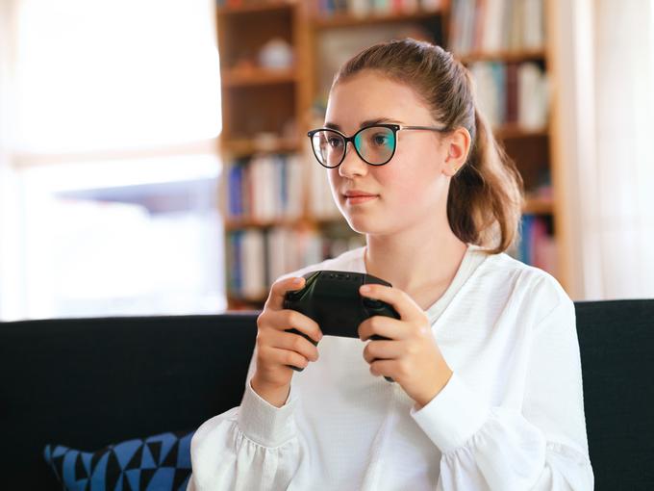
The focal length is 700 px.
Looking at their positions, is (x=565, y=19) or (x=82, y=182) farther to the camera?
(x=82, y=182)

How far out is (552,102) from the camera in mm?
3031

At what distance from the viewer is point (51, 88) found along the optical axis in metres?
4.27

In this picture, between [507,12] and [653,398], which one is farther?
[507,12]

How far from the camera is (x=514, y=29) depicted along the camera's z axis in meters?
3.12

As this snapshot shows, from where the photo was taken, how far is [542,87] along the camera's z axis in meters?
3.08

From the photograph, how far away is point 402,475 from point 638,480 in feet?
1.50

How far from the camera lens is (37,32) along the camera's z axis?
427cm

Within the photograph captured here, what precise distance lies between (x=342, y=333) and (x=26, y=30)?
161 inches

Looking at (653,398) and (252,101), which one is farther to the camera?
(252,101)

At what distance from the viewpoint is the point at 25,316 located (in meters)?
4.30

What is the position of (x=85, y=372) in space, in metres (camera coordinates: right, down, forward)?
(-0.50, 0.26, 1.45)

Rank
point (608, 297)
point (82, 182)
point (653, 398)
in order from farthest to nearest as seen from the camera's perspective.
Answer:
point (82, 182) → point (608, 297) → point (653, 398)

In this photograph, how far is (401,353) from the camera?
2.90 feet

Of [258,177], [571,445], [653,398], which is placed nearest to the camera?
[571,445]

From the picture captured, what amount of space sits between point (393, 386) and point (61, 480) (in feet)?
2.28

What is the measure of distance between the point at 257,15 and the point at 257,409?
10.1 ft

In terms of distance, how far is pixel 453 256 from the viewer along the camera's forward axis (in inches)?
46.9

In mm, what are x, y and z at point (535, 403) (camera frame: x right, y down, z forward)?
(294, 223, 986)

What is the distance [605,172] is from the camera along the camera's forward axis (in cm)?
240

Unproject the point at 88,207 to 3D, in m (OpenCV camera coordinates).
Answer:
(-1.46, -0.23, 4.25)

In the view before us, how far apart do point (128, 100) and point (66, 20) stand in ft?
2.11

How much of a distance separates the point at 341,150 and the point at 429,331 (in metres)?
0.33
